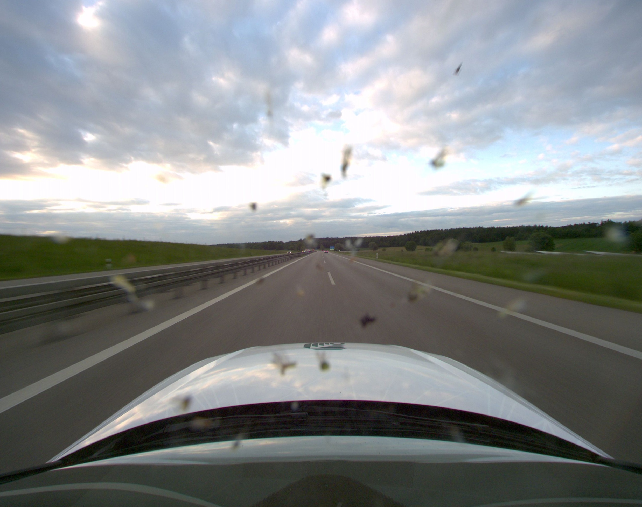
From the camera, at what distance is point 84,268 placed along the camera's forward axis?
910 inches

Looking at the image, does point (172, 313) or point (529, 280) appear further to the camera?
point (529, 280)

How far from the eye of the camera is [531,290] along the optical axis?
9100mm

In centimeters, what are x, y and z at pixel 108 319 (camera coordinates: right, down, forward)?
(-515, 157, 613)

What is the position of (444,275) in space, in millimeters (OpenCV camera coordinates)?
(6926, 1222, 14160)

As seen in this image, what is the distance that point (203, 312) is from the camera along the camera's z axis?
243 inches

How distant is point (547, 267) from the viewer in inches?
466

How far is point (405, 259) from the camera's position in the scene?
2962cm

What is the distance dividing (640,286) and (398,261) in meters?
19.8

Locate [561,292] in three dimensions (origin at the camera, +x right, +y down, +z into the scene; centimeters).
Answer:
(786, 125, 825)

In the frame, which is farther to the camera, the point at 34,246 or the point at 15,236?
the point at 15,236

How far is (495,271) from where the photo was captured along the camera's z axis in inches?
547

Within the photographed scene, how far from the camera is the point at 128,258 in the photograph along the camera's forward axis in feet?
108

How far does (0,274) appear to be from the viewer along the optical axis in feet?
56.1

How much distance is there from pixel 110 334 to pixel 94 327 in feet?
3.73

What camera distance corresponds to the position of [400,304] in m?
6.79

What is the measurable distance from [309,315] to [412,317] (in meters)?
2.26

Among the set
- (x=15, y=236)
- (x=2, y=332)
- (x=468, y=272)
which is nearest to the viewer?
(x=2, y=332)

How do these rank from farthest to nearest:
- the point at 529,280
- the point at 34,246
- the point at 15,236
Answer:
1. the point at 15,236
2. the point at 34,246
3. the point at 529,280

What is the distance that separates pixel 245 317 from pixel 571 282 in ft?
39.8

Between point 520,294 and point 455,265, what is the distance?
1037 cm

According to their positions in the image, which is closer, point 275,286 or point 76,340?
point 76,340

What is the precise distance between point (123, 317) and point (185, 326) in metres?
2.36
